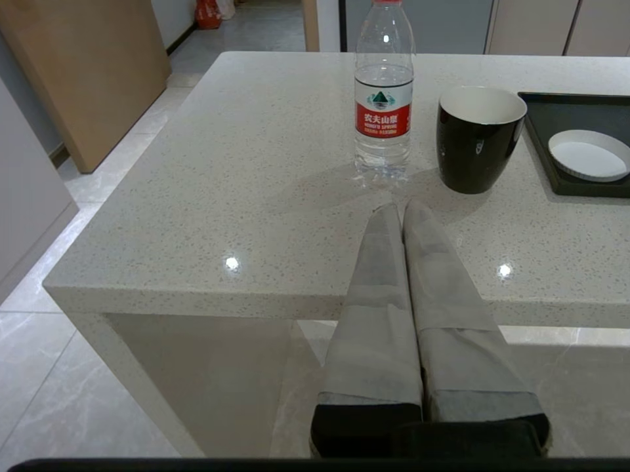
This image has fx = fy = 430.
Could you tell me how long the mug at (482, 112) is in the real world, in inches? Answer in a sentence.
The physical length of the mug at (482, 112) comes to roughly 4.8 in.
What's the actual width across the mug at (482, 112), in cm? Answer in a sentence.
The span of the mug at (482, 112) from edge to edge is 8.1 cm.
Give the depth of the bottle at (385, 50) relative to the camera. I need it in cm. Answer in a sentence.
In camera coordinates, the bottle at (385, 50) has a depth of 41.5 cm.
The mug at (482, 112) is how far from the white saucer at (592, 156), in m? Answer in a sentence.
A string stretched from the white saucer at (592, 156) to the mug at (482, 112) would measure 0.171 m.
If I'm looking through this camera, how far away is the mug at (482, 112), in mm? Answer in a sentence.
The mug at (482, 112) lies at roughly 482 mm from the camera.
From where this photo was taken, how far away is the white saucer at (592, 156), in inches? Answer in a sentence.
From the lens, the white saucer at (592, 156) is about 21.2 in away.
